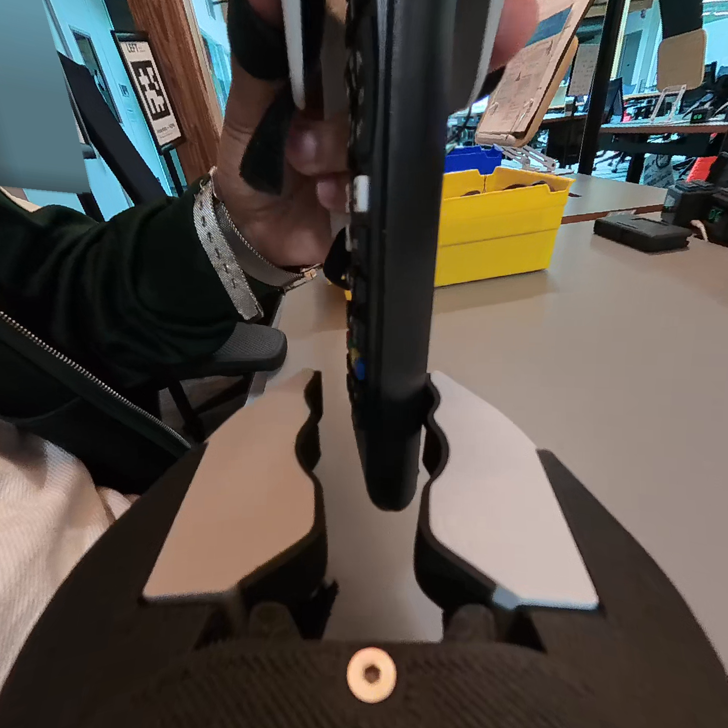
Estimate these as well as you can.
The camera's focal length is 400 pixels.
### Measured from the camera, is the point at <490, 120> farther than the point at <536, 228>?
yes

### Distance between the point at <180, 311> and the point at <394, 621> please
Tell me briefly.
roughly 21.5 centimetres

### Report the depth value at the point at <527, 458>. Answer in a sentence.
It's 9.0 centimetres away.

